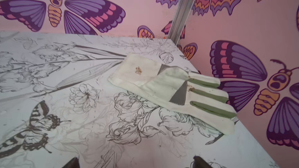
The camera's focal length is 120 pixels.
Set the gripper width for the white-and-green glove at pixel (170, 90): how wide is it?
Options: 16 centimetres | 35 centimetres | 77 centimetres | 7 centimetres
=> 7 centimetres
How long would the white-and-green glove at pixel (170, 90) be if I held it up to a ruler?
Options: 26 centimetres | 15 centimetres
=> 26 centimetres
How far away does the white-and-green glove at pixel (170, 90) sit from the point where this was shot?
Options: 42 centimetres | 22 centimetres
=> 22 centimetres
